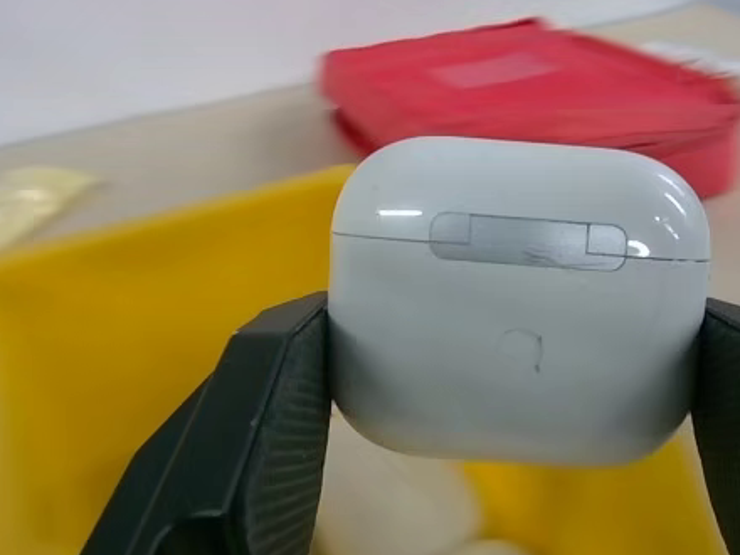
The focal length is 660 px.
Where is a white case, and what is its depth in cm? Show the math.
Location: (518, 301)
Edge pixels: (328, 289), (702, 315)
Size in pixels = √((702 - 328)² + (315 - 289)²) = 375 px
True size ≈ 5.0 cm
Distance = focal length · true size / size in pixels = 660 · 5.0 / 375 = 8.8 cm
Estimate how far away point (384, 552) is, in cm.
16.4
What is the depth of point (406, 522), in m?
0.17
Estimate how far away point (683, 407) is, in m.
0.09
